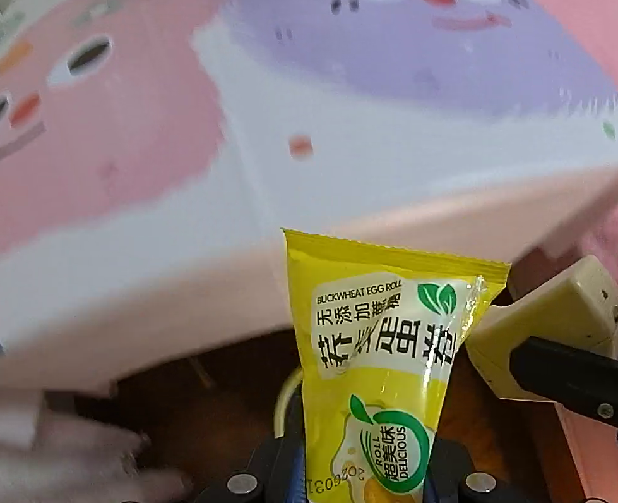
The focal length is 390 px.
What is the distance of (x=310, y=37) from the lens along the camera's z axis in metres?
0.24

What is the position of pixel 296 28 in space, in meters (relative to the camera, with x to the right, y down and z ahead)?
(-0.013, -0.163, 0.248)

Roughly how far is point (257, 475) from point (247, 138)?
17.0cm

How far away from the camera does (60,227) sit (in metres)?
0.19

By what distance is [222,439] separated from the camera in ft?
2.27

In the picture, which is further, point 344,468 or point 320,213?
point 320,213

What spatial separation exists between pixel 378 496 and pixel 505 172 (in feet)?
0.59

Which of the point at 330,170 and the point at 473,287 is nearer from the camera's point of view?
the point at 473,287

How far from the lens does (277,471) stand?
77 millimetres

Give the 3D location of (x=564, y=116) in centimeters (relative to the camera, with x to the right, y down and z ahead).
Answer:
(16.7, -9.9, 20.9)

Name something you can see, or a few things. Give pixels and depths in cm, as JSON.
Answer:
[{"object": "yellow egg-roll snack wrapper", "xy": [384, 376], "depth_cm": 8.8}, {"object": "low table", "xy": [151, 319], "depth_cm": 19.6}]

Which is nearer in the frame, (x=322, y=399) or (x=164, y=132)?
(x=322, y=399)

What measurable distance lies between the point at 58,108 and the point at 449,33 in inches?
11.64

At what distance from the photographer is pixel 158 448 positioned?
67.9 cm

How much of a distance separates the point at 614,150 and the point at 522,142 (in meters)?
0.08

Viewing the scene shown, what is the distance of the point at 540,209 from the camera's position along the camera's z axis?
0.22 m

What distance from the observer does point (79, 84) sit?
0.24 metres

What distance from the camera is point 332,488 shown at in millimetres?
80
